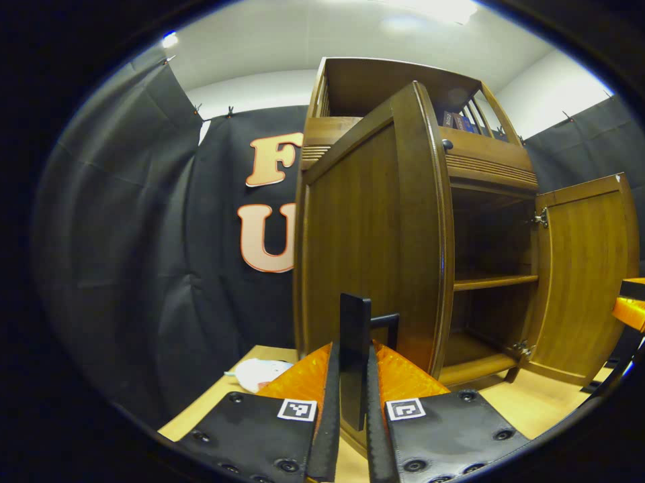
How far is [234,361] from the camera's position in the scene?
0.909 meters

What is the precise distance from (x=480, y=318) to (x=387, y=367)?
2.517 feet

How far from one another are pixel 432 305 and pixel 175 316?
1031 mm

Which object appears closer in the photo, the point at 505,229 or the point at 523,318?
the point at 523,318

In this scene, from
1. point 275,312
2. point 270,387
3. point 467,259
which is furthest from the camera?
point 275,312

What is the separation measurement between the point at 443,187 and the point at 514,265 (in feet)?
1.792

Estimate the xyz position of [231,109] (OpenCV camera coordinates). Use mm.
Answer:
(-552, -844, 926)

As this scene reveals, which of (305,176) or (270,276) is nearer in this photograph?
(305,176)

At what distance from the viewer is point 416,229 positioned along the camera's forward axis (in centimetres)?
14.6

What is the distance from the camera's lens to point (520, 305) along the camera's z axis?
37.4 centimetres

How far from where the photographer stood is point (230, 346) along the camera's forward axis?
0.922 meters

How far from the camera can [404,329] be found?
141mm

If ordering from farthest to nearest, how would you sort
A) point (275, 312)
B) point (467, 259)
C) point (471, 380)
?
point (275, 312) > point (467, 259) > point (471, 380)

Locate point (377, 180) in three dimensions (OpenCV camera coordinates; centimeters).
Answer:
(5.3, -6.8, 19.7)

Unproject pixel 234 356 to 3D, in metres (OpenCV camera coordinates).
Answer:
(-0.489, 0.680, 0.921)

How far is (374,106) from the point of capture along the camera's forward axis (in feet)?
2.347

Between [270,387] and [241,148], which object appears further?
[241,148]

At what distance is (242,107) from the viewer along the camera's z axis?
0.944m

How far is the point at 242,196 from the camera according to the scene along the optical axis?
36.41 inches

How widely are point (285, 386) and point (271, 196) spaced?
2.978ft

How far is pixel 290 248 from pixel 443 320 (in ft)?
2.683

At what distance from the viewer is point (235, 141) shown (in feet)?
3.028

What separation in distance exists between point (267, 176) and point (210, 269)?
0.551 m
